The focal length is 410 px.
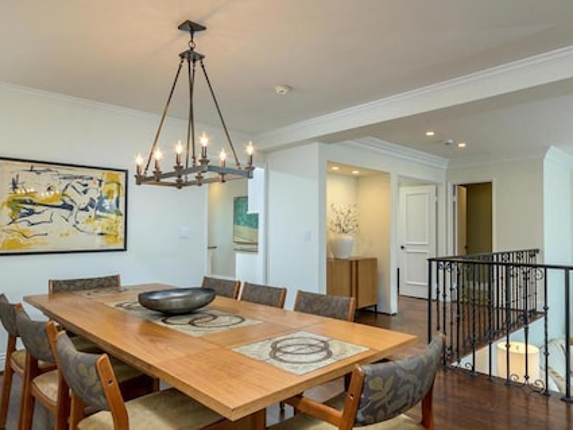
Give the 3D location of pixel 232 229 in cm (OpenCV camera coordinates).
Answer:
(-92, 26, 724)

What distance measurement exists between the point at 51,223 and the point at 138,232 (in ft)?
2.52

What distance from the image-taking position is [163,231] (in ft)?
14.8

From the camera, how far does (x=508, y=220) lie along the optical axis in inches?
243

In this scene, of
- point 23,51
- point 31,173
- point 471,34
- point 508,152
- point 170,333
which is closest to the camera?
point 170,333

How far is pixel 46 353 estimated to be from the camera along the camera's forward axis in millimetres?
1964

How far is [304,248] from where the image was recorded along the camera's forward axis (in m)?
4.83

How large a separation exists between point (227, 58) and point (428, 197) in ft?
16.6

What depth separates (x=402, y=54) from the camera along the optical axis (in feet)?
9.17

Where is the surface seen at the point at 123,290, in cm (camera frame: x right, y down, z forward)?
(-127, 59, 332)

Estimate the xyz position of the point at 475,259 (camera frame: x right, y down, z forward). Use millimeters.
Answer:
(1952, 459, 4082)

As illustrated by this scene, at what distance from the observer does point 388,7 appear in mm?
2221

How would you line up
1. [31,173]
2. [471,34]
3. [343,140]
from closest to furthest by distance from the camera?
[471,34], [31,173], [343,140]

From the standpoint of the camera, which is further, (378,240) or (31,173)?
(378,240)

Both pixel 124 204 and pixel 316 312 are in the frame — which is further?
pixel 124 204

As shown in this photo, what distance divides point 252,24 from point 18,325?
2.05 meters

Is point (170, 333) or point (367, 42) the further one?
point (367, 42)

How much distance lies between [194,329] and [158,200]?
103 inches

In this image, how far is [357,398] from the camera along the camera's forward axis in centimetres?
123

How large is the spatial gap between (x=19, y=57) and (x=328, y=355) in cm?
300

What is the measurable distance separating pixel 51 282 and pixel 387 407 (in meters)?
2.81

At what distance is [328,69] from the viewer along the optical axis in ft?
10.2

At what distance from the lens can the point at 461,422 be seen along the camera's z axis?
8.24ft
